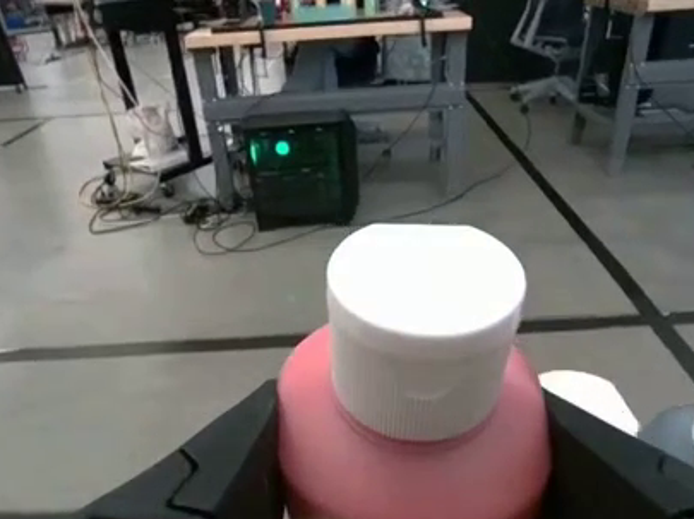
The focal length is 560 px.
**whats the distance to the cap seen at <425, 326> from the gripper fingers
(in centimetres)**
4.3cm

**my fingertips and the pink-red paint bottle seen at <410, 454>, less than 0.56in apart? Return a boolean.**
False

